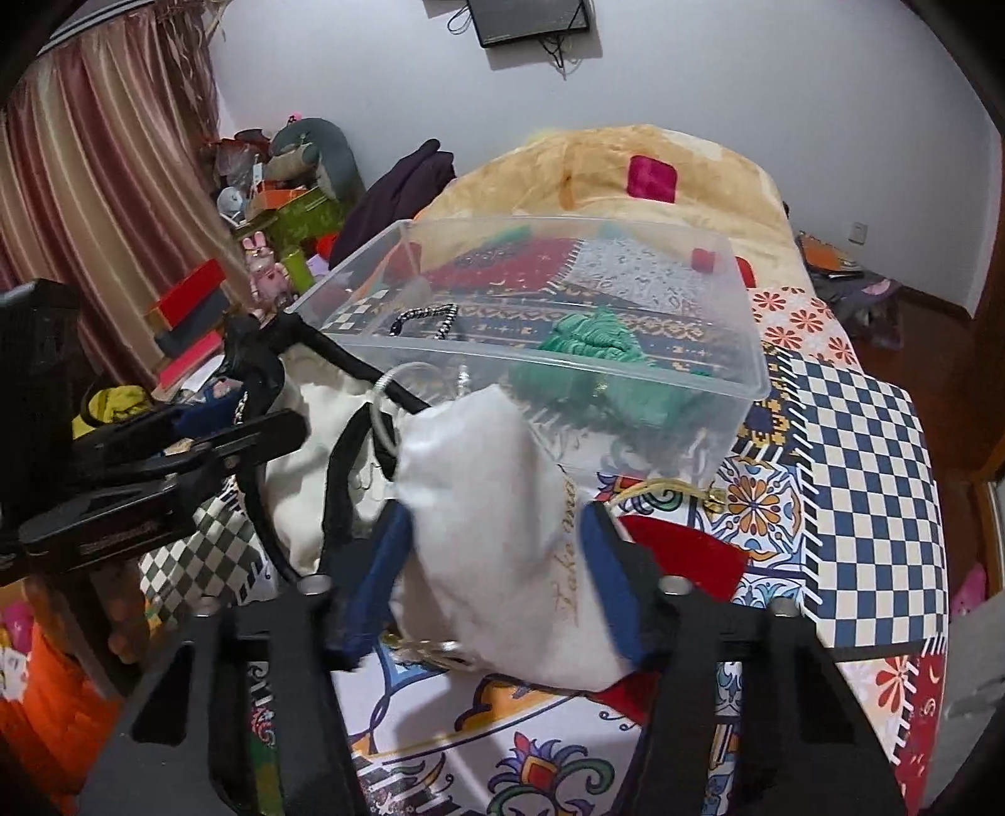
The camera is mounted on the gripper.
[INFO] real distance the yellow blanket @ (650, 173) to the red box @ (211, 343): 105.9 cm.
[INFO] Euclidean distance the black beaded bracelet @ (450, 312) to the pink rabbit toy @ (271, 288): 97.4 cm.
